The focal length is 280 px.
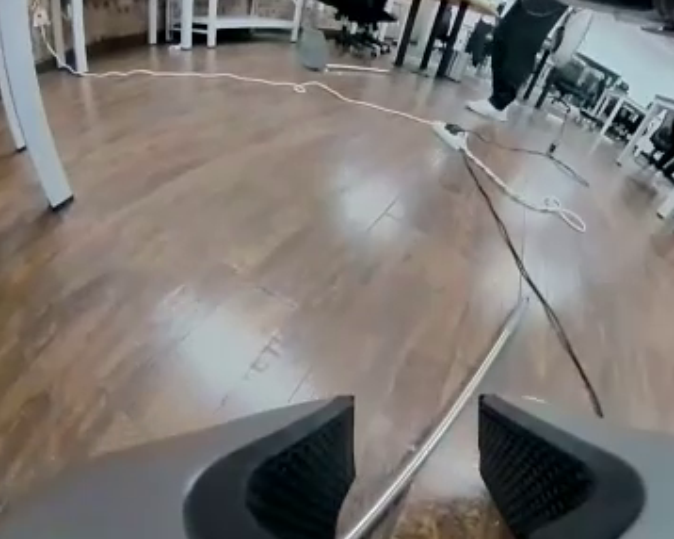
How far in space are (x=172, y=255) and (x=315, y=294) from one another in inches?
11.28

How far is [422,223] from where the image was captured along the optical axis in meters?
0.657

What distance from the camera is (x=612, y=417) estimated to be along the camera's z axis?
332mm

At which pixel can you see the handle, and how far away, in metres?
(447, 430), 0.348 metres

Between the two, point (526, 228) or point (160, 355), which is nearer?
point (160, 355)

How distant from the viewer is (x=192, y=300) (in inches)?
18.45

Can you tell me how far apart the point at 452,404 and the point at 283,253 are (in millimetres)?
400

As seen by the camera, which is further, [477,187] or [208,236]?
[477,187]

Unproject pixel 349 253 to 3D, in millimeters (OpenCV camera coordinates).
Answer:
(24, -32, 569)

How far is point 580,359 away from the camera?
41.8cm

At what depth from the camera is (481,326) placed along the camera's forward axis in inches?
18.40

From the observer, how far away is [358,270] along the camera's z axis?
541 mm

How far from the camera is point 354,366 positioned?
0.412 meters

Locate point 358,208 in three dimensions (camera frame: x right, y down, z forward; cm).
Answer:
(4.9, -14.8, 67.7)

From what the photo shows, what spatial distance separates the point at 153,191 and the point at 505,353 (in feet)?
2.814

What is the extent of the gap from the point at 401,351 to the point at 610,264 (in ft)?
2.550

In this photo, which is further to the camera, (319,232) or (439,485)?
(319,232)

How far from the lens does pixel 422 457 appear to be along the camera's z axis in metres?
0.325
